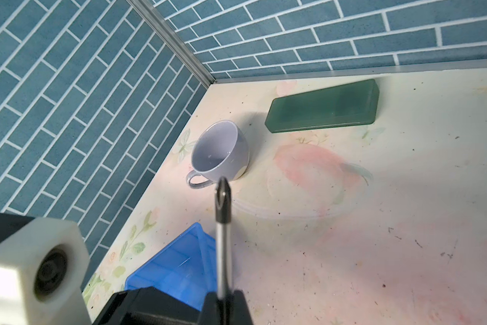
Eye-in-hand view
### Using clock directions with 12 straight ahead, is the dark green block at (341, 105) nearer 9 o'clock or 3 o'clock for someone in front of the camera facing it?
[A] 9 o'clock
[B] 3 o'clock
[A]

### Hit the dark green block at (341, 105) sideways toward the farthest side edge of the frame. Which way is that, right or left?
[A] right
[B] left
[B]

